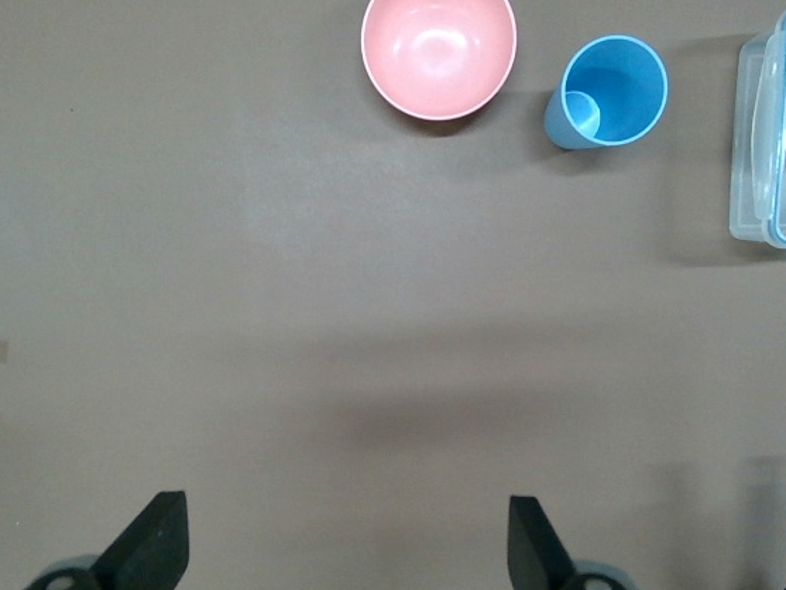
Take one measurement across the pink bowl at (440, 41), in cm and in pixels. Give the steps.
Real span ≈ 13.5 cm
Opposite edges: (361, 44), (515, 44)
Apparent span = 515 - 361 = 154 px
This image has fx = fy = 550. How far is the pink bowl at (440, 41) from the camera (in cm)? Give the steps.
Depth = focal length × real span / apparent span = 550 × 13.5 / 154 = 48.2 cm
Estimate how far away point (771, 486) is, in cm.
57.2
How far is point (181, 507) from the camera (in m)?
0.145
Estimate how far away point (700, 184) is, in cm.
53.7
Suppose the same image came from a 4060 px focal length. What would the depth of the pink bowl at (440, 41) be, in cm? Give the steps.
Depth = focal length × real span / apparent span = 4060 × 13.5 / 154 = 355.9 cm
